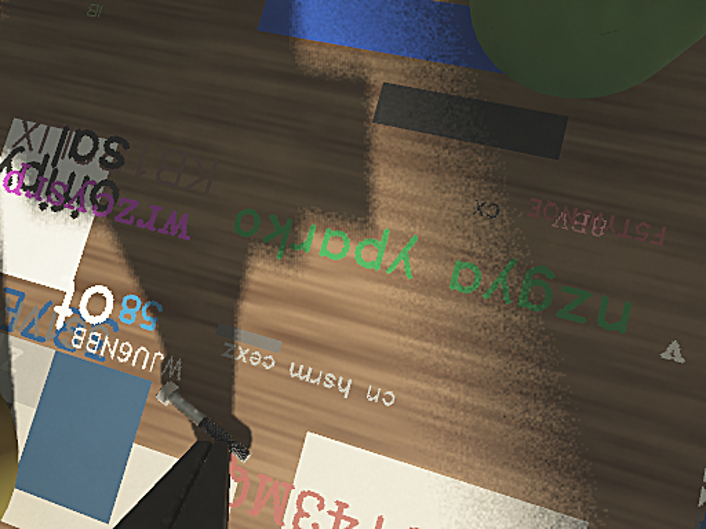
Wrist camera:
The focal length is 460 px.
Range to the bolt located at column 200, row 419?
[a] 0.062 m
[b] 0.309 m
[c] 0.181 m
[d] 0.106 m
[d]
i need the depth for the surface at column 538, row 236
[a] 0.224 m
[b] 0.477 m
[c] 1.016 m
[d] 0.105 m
[d]
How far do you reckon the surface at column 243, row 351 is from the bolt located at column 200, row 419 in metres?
0.018 m
